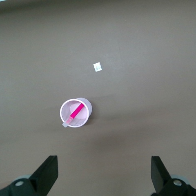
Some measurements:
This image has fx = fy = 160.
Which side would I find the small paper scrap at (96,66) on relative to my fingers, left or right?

Left.

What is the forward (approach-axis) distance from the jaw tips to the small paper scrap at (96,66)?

About 417 millimetres.

